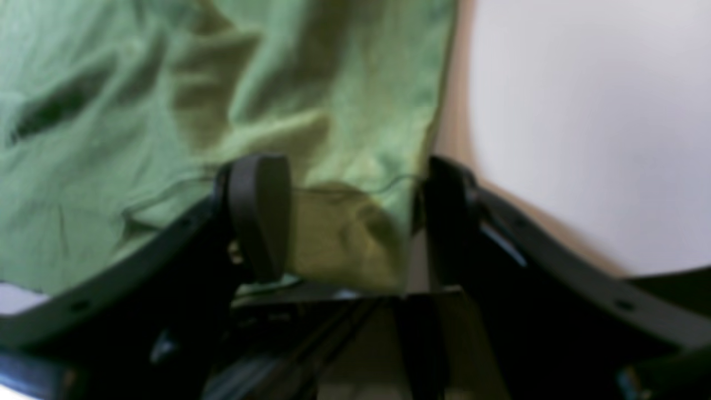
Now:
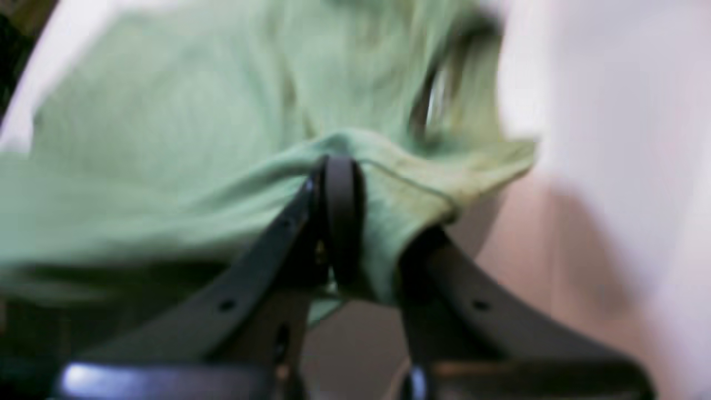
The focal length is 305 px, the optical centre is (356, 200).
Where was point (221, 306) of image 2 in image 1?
on the gripper
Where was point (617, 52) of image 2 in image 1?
out of view
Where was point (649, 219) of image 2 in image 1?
out of view
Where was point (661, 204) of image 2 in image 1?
out of view
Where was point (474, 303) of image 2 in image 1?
on the gripper
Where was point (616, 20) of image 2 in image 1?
out of view
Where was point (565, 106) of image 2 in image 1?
out of view
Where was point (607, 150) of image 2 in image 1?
out of view
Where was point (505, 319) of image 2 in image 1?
on the gripper
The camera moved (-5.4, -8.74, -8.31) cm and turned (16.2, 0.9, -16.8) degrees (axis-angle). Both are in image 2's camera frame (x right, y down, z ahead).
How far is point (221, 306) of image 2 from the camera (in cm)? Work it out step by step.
Match in image 1: it moves with the camera, so can't triangulate
Depth ≈ 5.9 cm
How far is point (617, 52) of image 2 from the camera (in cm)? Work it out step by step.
Match in image 1: out of view, so can't triangulate
Depth ≈ 23.0 cm
